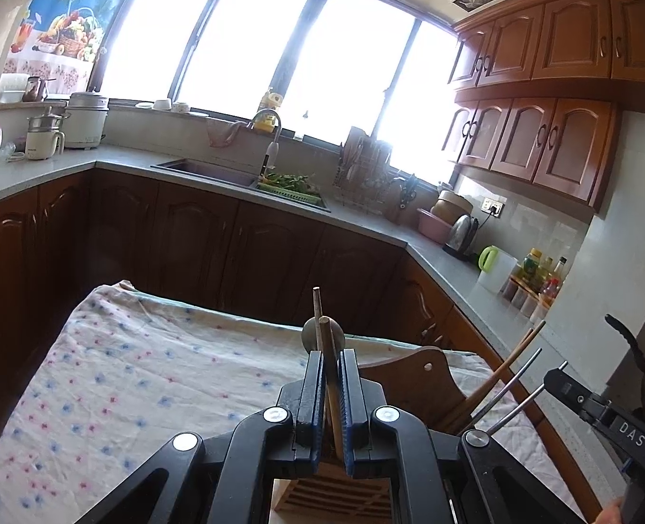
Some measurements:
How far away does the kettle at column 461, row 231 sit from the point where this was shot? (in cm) 133.7 cm
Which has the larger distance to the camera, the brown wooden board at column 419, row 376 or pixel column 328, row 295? pixel column 328, row 295
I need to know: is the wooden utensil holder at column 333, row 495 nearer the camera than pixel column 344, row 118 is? yep
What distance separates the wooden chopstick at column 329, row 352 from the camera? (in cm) 12.5 cm
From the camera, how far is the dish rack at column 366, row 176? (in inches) 58.4 in
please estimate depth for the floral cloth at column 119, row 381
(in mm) 260 mm
